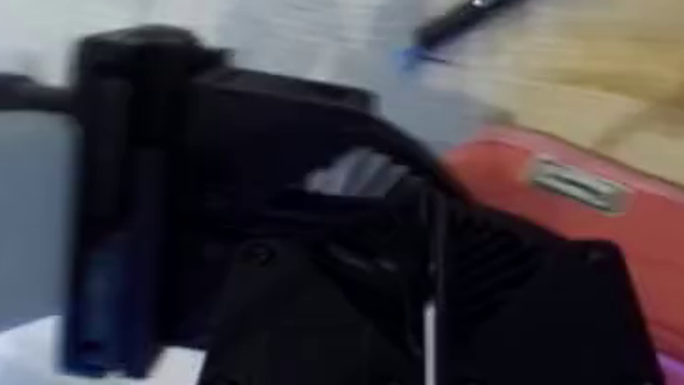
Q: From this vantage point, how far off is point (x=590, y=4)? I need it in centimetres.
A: 28.6 centimetres.
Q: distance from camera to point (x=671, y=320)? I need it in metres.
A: 0.226 metres.
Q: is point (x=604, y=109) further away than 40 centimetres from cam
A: No.
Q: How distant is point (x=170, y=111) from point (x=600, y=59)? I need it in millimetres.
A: 186 millimetres.
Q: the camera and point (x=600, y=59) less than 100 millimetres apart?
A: No.
